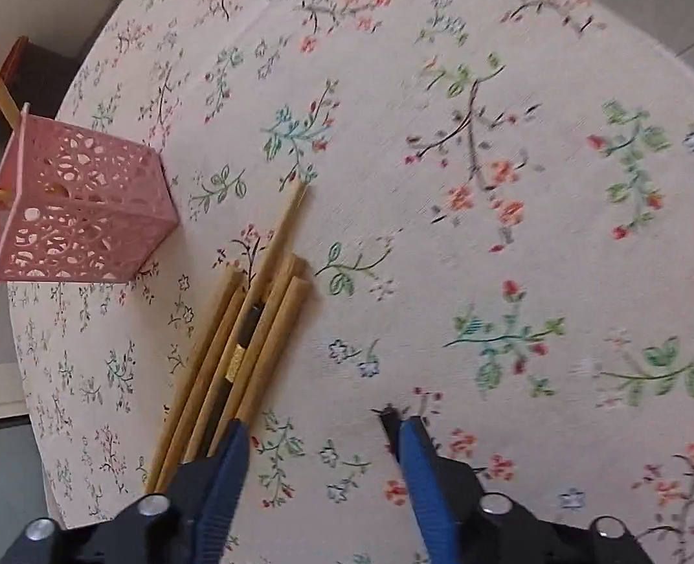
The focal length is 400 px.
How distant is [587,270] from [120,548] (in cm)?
15.3

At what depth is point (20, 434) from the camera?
0.360 metres

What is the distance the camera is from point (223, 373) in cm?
18.7

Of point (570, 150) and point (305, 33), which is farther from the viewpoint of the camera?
point (305, 33)

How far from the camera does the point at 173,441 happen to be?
0.671 feet

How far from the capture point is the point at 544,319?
0.128 metres

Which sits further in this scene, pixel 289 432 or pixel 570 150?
pixel 289 432

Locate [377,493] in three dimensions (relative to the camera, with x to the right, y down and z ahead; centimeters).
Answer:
(1.4, 8.8, 15.0)

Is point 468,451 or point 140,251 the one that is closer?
point 468,451

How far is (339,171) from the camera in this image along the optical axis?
0.557 feet

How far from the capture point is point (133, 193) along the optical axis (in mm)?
197

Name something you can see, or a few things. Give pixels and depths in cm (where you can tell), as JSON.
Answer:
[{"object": "floral-clothed bench", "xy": [527, 98], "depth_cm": 13.3}, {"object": "gold band", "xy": [239, 357]}]

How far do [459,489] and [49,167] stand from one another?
0.214 meters

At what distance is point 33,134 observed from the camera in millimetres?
148

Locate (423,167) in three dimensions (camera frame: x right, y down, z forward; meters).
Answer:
(0.030, -0.046, 0.152)

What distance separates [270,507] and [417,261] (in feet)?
0.459

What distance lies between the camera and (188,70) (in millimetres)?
231

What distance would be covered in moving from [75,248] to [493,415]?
21.8cm
